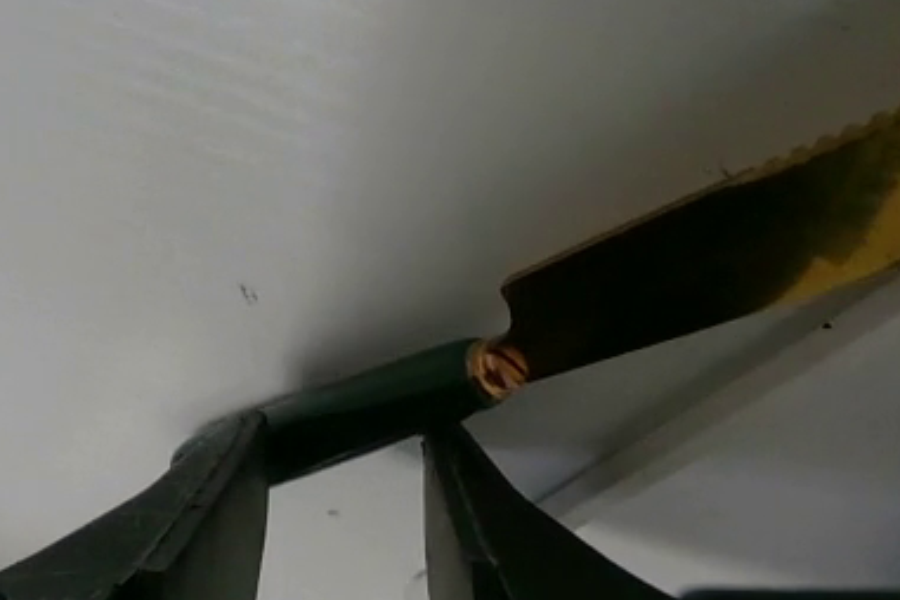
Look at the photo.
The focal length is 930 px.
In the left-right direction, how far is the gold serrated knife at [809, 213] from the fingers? About 1.9 in right.
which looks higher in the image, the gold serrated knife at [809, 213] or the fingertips The gold serrated knife at [809, 213] is higher in the image.
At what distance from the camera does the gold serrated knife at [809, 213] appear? The depth is 3.6 in.
